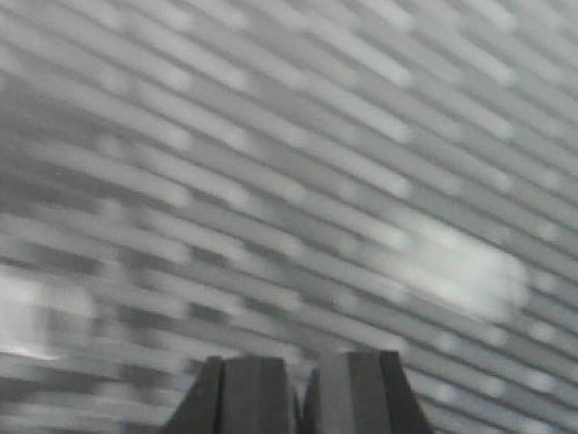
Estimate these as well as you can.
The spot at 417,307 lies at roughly 9.1 in from the camera.
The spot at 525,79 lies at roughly 9.3 in from the camera.
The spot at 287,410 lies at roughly 3.8 in from the camera.
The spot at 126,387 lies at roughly 7.9 in from the camera.
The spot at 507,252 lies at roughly 9.5 in from the camera.
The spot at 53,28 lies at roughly 7.2 in from the camera.
